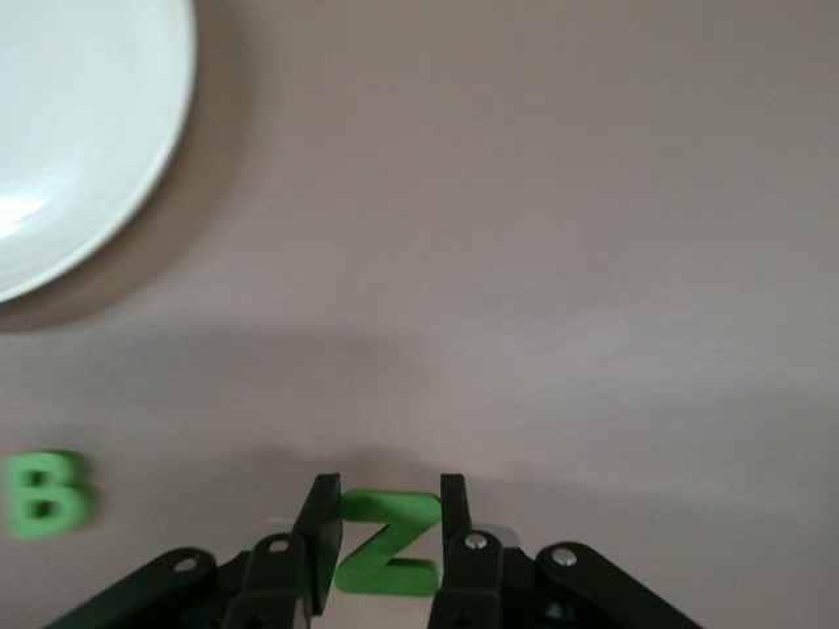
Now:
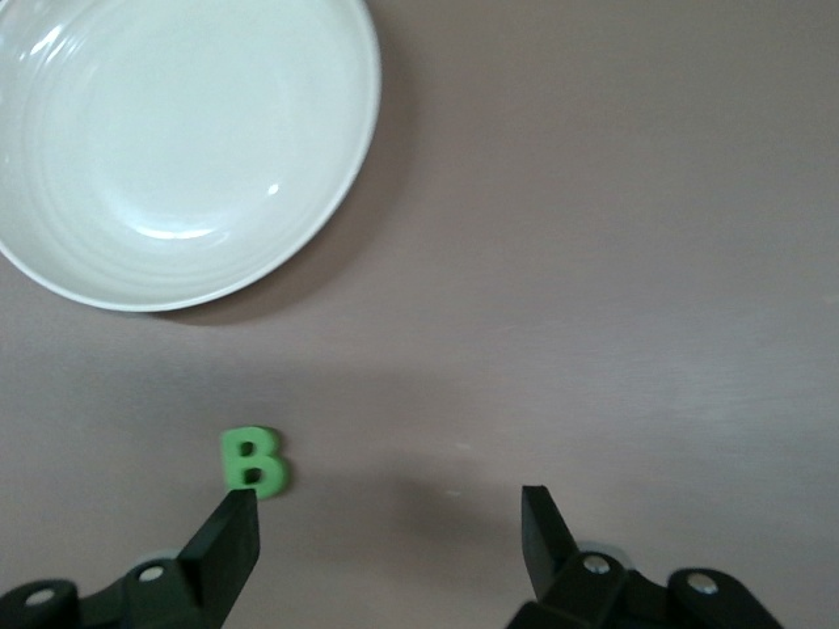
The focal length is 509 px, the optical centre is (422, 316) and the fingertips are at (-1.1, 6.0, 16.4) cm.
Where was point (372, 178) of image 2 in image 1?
[200, 168]
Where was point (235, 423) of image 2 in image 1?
[27, 447]
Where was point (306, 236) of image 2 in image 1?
[108, 228]
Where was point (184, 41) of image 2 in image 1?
out of view
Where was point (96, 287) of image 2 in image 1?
out of view
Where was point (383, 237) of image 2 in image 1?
[212, 232]
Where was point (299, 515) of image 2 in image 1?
[104, 551]
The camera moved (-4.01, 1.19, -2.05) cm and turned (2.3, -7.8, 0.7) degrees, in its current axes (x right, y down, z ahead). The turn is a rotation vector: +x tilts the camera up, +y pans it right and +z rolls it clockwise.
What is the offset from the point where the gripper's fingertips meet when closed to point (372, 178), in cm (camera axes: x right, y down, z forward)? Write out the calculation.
In image 1: (200, 168)
Lens distortion: small
Corrected for the turn = (200, 168) rotated by (-2.3, 7.8, -0.7) degrees = (279, 199)
Parallax in x = 279 - 372 = -93 px
Pixels from centre = 279 - 422 = -143 px
Depth = (focal length × move right - pixels from centre × move ahead) / parallax = (509 × (-4.01) - (-143) × (-2.05)) / (-93) = (-2041.09 - 293.15) / (-93) = -2334.24 / (-93) = 25.1 cm
Right of the camera = (x - centre x) × depth / focal length = (372 - 422) × 25.1 / 509 = -2.5 cm
Down from the camera = (y - centre y) × depth / focal length = (178 - 316) × 25.1 / 509 = -6.8 cm
Offset = (right, down, depth) - fingertips = (-2.5, -6.8, 25.1) - (-1.1, 6.0, 16.4) = (-1.4, -12.8, 8.7) cm
If I closed now, would that point be between the fingertips? no
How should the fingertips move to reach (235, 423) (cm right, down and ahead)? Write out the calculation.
In image 1: (27, 447)
Lens distortion: small
Corrected for the turn = (27, 447) rotated by (-2.3, 7.8, -0.7) degrees = (126, 460)
Parallax in x = 126 - 235 = -109 px
Pixels from centre = 126 - 422 = -296 px
Depth = (focal length × move right - pixels from centre × move ahead) / parallax = (509 × (-4.01) - (-296) × (-2.05)) / (-109) = (-2041.09 - 606.8) / (-109) = -2647.89 / (-109) = 24.3 cm
Right of the camera = (x - centre x) × depth / focal length = (235 - 422) × 24.3 / 509 = -8.9 cm
Down from the camera = (y - centre y) × depth / focal length = (423 - 316) × 24.3 / 509 = 5.1 cm
Offset = (right, down, depth) - fingertips = (-8.9, 5.1, 24.3) - (-1.1, 6.0, 16.4) = (-7.8, -0.9, 7.9) cm
If I closed now, would that point be between the fingertips? no
